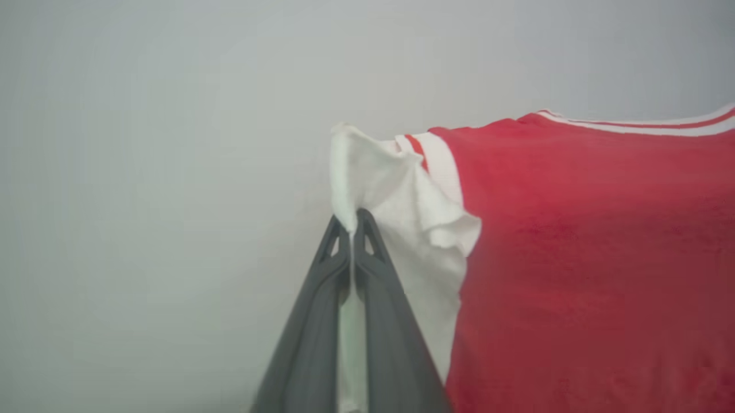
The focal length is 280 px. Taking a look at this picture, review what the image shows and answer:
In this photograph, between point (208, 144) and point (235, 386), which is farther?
point (235, 386)

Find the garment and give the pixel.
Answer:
(592, 270)

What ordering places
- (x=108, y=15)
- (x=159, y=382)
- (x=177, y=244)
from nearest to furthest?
(x=108, y=15) → (x=177, y=244) → (x=159, y=382)

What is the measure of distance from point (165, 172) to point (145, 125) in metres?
0.06

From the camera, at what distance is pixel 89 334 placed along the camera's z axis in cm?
39.3

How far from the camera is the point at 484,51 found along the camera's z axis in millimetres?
380

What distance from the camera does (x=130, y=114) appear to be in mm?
311

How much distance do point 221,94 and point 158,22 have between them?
3.79 inches

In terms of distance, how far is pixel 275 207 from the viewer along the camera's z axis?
1.263ft

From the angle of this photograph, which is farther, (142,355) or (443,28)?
(142,355)

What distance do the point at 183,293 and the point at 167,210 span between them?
0.438ft

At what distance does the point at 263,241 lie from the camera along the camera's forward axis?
40.2 centimetres

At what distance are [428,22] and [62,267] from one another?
580mm

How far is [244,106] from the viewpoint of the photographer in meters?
0.34

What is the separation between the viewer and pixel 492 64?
0.39 m

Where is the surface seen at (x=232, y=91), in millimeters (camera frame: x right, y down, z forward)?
(-159, -126, 332)

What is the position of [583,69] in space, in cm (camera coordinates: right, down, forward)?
(32.8, -19.2, 41.0)

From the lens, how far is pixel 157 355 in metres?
0.43
